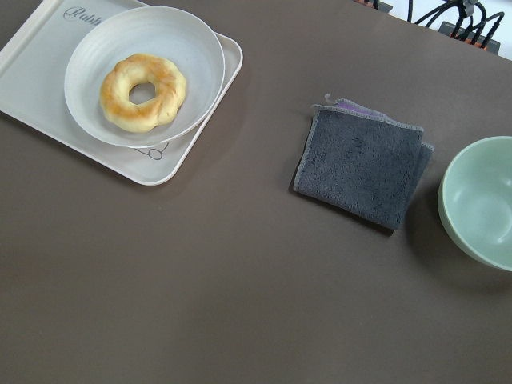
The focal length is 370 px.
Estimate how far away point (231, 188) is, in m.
0.426
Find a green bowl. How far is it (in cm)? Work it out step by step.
Pixel: (475, 190)
Opposite edges: (474, 142), (474, 258)
Span in the image = 258 - 142 = 116 px
Real span ~ 11.4 cm
Distance = focal length * real span / span in the image = 370 * 11.4 / 116 = 36.4 cm
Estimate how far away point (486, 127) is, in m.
0.429
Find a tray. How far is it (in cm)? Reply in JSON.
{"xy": [36, 55], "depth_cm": 50.2}
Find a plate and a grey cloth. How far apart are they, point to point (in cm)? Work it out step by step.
Plate: at (168, 32), depth ~ 48.8 cm
Grey cloth: at (363, 163), depth ~ 41.6 cm
Gap across the image ~ 29.6 cm
Depth gap = 48.8 - 41.6 = 7.2 cm
Straight-line distance = sqrt(gap across the image**2 + depth gap**2) = sqrt(29.6**2 + 7.2**2) = 30.5 cm
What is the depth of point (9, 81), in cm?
49.1
